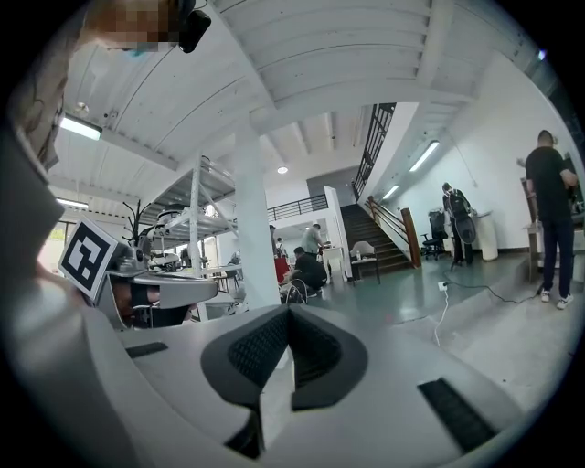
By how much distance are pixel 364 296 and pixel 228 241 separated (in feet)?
20.588

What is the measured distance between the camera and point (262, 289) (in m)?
1.077

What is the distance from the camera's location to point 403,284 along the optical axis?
155.4 centimetres

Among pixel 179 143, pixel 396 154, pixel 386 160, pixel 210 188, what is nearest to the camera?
pixel 210 188

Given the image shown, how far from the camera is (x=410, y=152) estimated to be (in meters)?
2.076

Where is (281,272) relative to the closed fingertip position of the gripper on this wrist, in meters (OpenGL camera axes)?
(-0.202, -0.767, -2.675)

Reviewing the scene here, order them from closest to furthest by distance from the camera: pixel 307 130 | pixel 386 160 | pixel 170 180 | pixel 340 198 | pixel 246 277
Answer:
1. pixel 246 277
2. pixel 170 180
3. pixel 386 160
4. pixel 307 130
5. pixel 340 198

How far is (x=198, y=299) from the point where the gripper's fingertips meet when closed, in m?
0.107

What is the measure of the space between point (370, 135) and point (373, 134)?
234 mm

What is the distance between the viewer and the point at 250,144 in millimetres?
1278

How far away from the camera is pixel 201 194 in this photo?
127.2 centimetres

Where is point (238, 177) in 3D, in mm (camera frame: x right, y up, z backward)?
(-514, 529, -1216)

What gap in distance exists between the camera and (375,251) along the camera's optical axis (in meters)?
2.160

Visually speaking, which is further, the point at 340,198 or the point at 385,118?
the point at 340,198

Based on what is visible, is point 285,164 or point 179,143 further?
point 285,164

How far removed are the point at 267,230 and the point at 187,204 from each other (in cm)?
103.3

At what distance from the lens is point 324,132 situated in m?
4.984

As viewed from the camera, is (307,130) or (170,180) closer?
(170,180)

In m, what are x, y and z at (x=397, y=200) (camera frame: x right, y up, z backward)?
(3.616, 1.122, -4.021)

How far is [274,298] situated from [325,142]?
6.641 metres

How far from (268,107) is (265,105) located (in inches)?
2.51

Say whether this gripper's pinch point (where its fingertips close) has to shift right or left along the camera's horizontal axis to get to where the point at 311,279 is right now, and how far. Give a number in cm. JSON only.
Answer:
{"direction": "right", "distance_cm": 30.1}

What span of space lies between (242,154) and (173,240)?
1254 millimetres

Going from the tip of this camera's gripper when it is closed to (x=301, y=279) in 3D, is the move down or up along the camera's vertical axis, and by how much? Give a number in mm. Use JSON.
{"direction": "down", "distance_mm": 641}

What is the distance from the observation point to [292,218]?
21.077 ft

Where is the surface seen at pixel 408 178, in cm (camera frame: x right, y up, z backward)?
(332.9, 156.6, -312.2)

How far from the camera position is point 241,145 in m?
1.262
